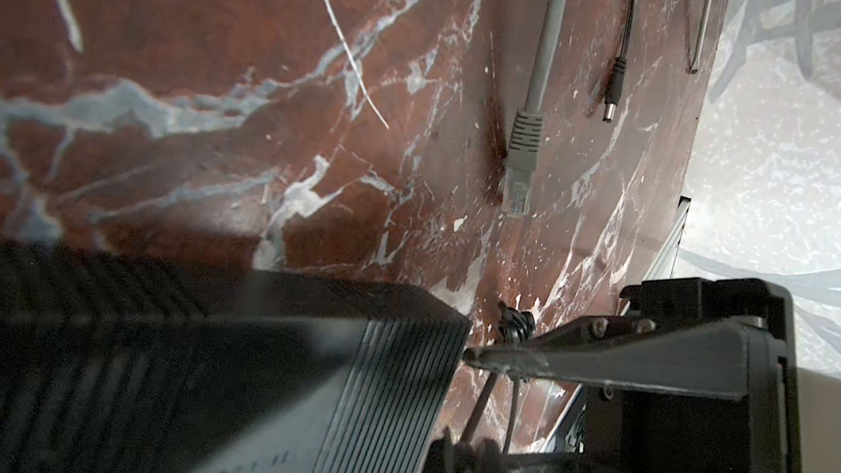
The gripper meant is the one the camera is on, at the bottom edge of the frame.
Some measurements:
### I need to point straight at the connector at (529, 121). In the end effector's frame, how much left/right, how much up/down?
Right 27 mm; up 45 mm

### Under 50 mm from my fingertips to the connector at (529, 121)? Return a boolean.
False

